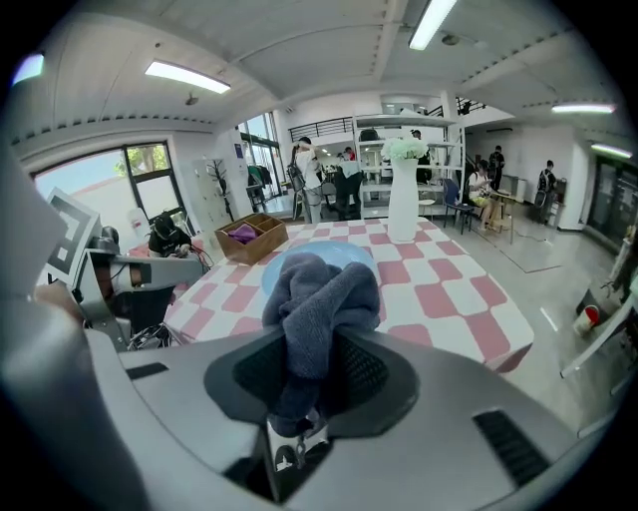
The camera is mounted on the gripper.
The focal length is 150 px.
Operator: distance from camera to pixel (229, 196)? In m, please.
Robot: 3.03
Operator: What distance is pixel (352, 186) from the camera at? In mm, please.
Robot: 2146
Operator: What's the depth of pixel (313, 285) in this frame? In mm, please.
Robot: 102
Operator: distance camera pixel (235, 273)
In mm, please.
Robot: 417
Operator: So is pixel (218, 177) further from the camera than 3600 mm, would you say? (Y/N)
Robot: N.
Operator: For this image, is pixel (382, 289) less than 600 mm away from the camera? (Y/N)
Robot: Y.
